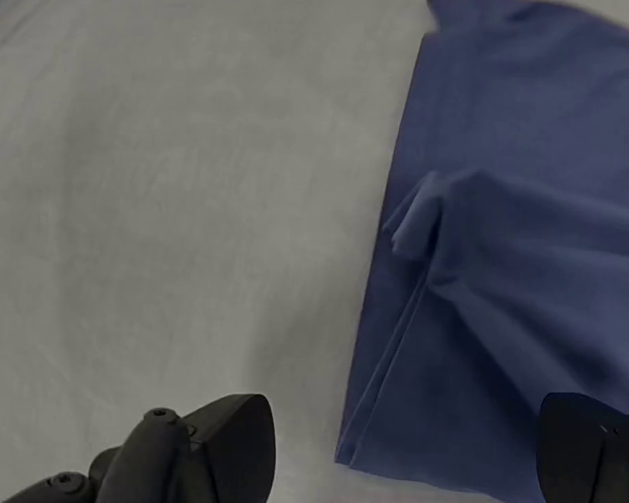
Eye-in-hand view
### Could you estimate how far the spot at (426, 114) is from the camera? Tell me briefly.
191 millimetres.

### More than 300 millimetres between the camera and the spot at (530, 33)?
No.

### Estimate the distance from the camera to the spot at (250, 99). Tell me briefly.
Depth: 220 millimetres.

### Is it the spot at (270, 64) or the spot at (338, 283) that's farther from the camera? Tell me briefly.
Probably the spot at (270, 64).

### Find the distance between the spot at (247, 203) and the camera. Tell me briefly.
Around 188 millimetres.

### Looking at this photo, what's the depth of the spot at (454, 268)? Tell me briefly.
Around 150 millimetres.

